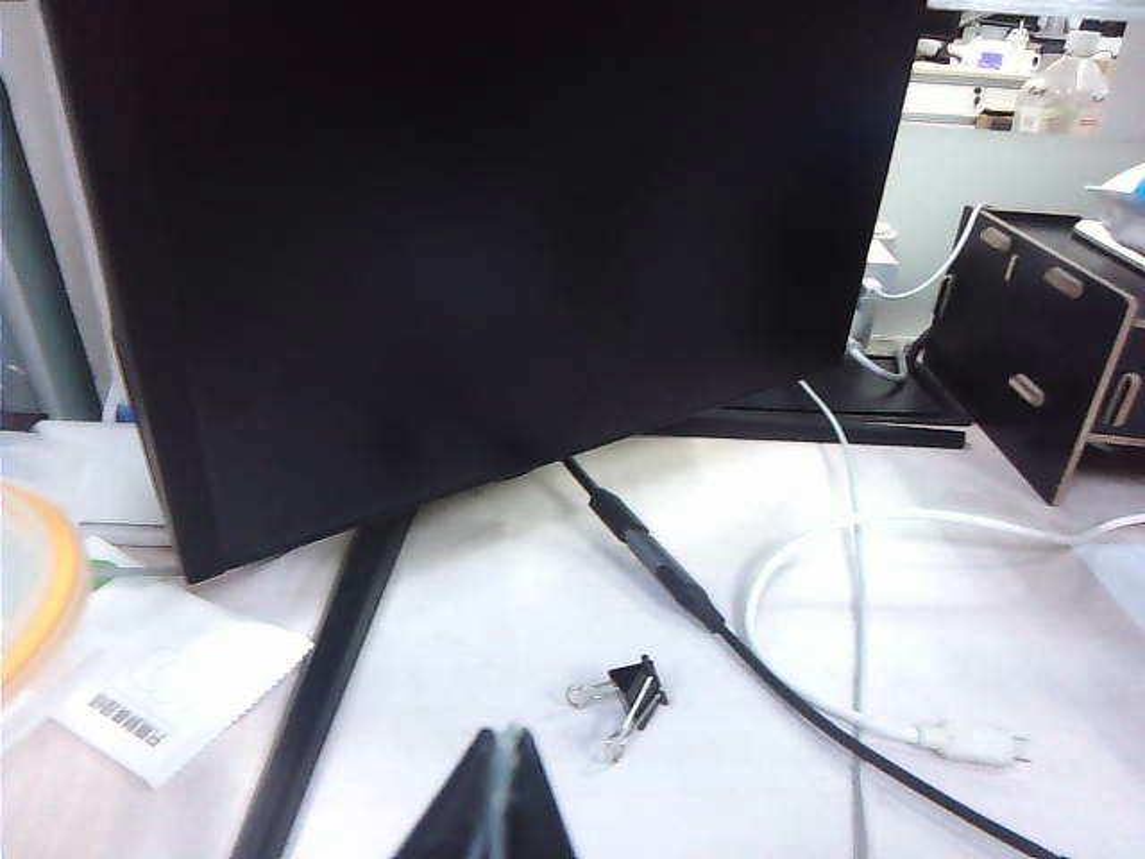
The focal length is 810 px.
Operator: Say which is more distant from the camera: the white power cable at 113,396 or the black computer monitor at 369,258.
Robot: Farther: the white power cable
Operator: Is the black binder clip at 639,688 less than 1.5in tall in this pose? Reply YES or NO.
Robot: YES
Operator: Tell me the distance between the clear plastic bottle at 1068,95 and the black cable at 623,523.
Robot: It's about 31.9in.
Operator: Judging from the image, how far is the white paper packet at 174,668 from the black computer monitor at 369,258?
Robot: It comes to 6.7in.
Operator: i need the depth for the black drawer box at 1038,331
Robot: 18.7in.
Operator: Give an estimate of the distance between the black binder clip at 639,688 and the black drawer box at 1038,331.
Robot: About 13.3in.
